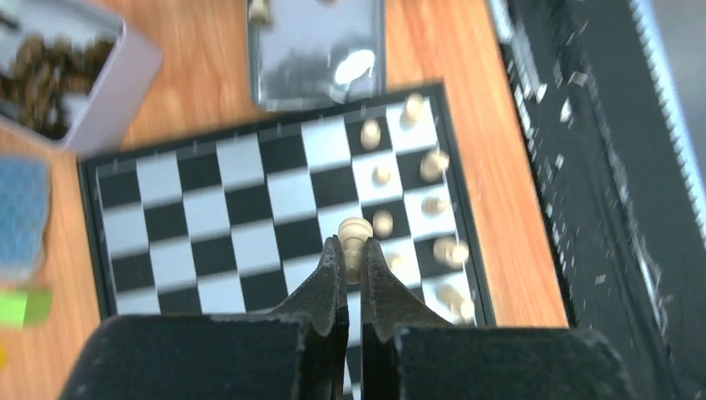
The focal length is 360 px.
### How far from the camera would you say point column 654, row 157 is?
~302 mm.

### How far from the camera would you say point column 630, row 60 is?
~307 mm.

### How far from the camera would you say point column 661, row 94 is?
~304 mm.

### How far from the camera would you say point column 616, row 132 is?
~304 mm.

### How far from the camera would you say point column 498, row 166 is?
~310 mm.

### How far from the camera would you say point column 207, row 101 is?
~323 mm.

### Is point column 616, row 182 at less than 100 mm from the camera? Return a boolean.
False

